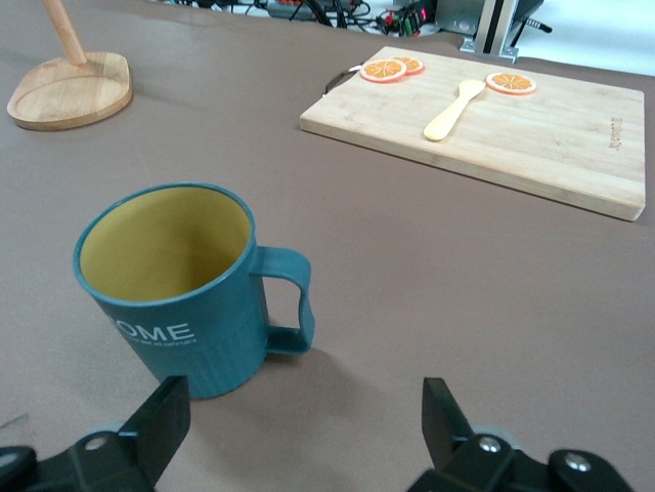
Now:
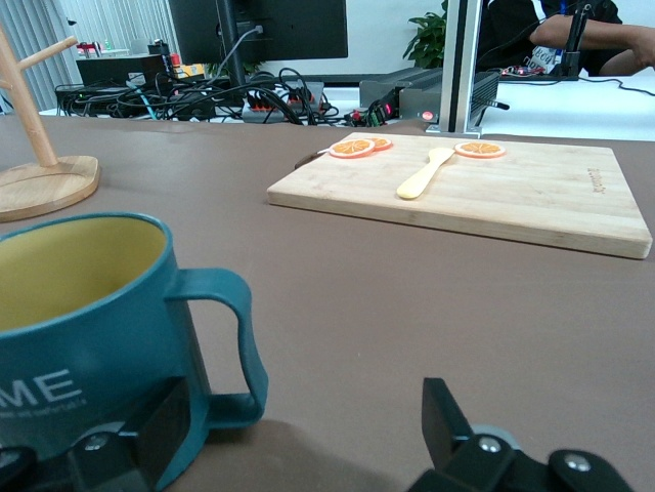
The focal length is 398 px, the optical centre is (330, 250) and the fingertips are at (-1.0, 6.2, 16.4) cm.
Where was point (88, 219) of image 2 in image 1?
[178, 188]
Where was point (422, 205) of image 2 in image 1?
[445, 149]
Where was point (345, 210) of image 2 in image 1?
[373, 145]
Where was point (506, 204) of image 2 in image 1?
[523, 155]
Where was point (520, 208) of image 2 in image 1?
[535, 161]
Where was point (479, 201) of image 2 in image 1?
[499, 149]
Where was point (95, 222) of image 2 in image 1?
[185, 191]
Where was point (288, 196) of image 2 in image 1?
[320, 125]
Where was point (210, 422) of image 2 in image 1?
[268, 348]
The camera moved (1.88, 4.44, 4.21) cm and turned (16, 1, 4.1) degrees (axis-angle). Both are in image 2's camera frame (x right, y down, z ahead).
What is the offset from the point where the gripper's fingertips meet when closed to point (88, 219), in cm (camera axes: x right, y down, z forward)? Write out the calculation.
In image 1: (178, 188)
Lens distortion: small
Corrected for the turn = (178, 188) rotated by (-16, -1, -4.1) degrees = (170, 311)
Parallax in y = 311 - 219 = 92 px
Pixels from centre = 311 - 250 = 61 px
Depth = (focal length * move down - pixels from centre * move ahead) / parallax = (398 * 4.44 - 61 * 4.21) / 92 = (1767.12 - 256.81) / 92 = 1510.31 / 92 = 16.4 cm
Right of the camera = (x - centre x) * depth / focal length = (88 - 330) * 16.4 / 398 = -10.0 cm
Down from the camera = (y - centre y) * depth / focal length = (219 - 250) * 16.4 / 398 = -1.3 cm
From the fingertips = (right, down, depth) - fingertips = (-10.0, -1.3, 16.4) - (-1.0, 6.2, 16.4) = (-9.0, -7.5, 0.0) cm
Between the fingers? no
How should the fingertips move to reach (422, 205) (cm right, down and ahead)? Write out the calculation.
In image 1: (445, 149)
Lens distortion: small
Corrected for the turn = (445, 149) rotated by (-16, -1, -4.1) degrees = (431, 255)
Parallax in y = 255 - 205 = 50 px
Pixels from centre = 255 - 250 = 5 px
Depth = (focal length * move down - pixels from centre * move ahead) / parallax = (398 * 4.44 - 5 * 4.21) / 50 = (1767.12 - 21.05) / 50 = 1746.07 / 50 = 34.9 cm
Right of the camera = (x - centre x) * depth / focal length = (422 - 330) * 34.9 / 398 = 8.1 cm
Down from the camera = (y - centre y) * depth / focal length = (205 - 250) * 34.9 / 398 = -3.9 cm
From the fingertips = (right, down, depth) - fingertips = (8.1, -3.9, 34.9) - (-1.0, 6.2, 16.4) = (9.1, -10.1, 18.5) cm
Between the fingers? no
